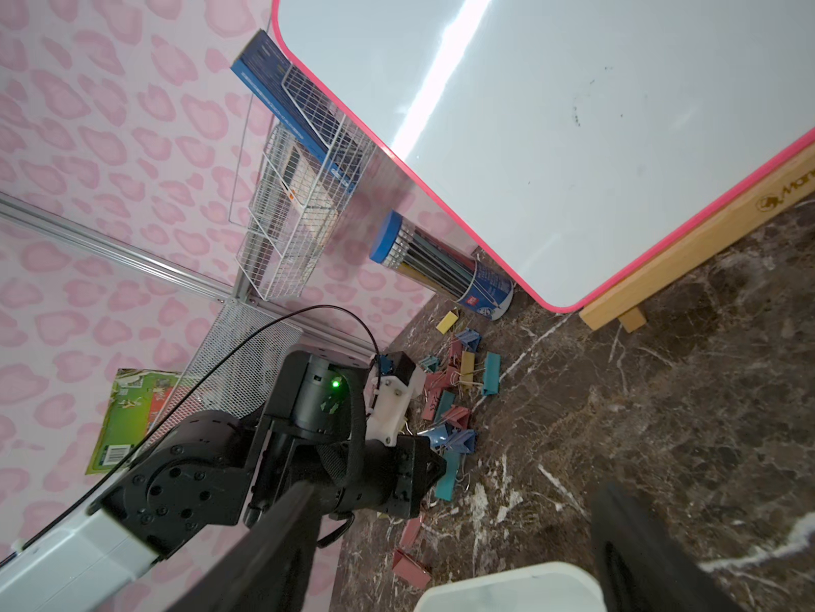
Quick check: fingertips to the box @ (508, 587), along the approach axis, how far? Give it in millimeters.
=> Around 84 mm.
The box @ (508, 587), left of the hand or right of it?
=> Right.
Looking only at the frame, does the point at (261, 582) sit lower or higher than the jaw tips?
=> Lower.
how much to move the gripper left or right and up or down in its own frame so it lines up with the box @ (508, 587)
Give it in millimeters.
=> 45 mm right / 211 mm down.
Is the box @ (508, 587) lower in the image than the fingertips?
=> Yes.
